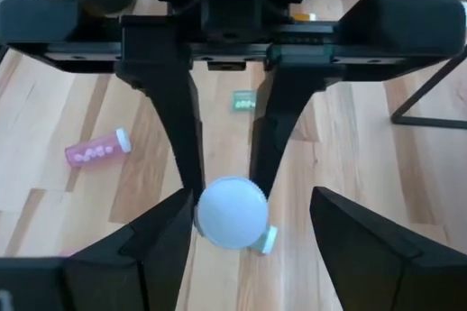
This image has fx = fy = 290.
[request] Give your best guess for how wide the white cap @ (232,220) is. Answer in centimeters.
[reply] 2.5 centimeters
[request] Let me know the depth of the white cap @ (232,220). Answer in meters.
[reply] 0.100 meters
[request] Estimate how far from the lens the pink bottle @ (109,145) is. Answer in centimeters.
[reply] 30.8 centimeters
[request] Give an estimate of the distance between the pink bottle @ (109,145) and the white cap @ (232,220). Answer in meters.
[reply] 0.245 meters
